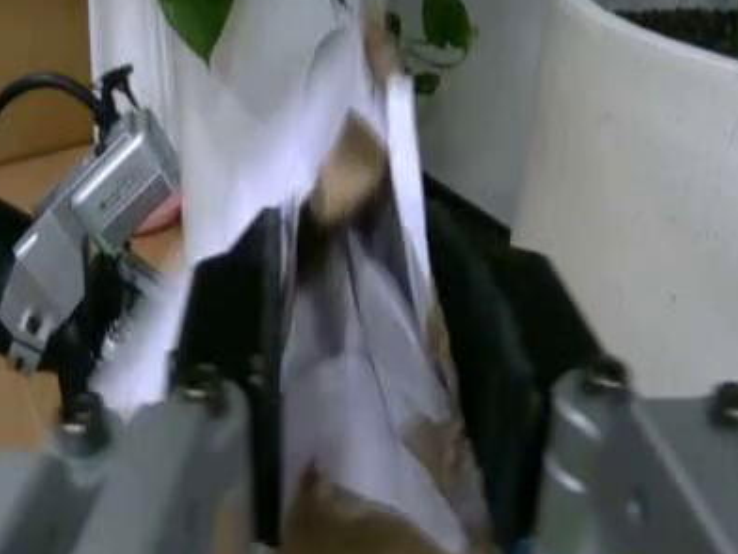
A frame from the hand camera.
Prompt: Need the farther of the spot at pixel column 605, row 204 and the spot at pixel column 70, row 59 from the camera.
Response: The spot at pixel column 70, row 59, I'd say.

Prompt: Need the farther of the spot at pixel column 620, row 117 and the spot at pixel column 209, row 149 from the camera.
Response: The spot at pixel column 209, row 149, I'd say.

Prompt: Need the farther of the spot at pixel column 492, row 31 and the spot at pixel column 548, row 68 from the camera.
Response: The spot at pixel column 492, row 31, I'd say.

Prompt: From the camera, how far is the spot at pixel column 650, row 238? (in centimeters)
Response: That's 42.5 centimetres.

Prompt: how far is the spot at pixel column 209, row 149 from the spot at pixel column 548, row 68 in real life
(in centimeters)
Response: About 62.8 centimetres apart.

